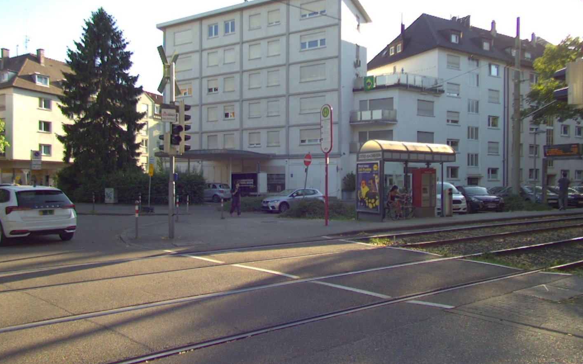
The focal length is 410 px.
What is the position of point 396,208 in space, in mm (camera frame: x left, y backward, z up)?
(-3982, -16139, -991)

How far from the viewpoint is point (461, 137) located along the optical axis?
4362 cm

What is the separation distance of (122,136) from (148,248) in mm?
23581

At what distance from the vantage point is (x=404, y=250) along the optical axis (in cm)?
934

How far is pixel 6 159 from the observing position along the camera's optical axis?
45559 mm

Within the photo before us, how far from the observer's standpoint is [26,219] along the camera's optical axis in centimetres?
913

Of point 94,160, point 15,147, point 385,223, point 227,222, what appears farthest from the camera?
point 15,147

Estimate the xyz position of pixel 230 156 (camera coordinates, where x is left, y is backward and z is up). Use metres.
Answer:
(5.34, -35.30, 2.15)

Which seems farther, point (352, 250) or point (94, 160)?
point (94, 160)

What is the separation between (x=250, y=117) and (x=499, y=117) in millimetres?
27287

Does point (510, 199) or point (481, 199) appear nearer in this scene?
point (481, 199)

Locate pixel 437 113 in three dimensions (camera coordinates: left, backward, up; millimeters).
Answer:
(-14273, -41744, 6576)

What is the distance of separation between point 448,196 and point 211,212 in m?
13.4

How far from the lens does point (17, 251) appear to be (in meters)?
8.85

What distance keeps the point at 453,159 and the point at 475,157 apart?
31460mm

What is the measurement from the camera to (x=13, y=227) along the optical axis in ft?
29.5

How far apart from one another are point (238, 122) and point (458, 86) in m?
22.9

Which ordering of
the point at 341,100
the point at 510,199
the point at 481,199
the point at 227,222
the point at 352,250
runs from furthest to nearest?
the point at 341,100, the point at 510,199, the point at 481,199, the point at 227,222, the point at 352,250

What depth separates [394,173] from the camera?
17.2m

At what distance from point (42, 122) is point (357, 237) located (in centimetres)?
4962

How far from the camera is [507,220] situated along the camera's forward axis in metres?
16.8

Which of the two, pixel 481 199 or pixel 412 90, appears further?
pixel 412 90

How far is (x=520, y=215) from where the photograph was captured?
60.7 ft
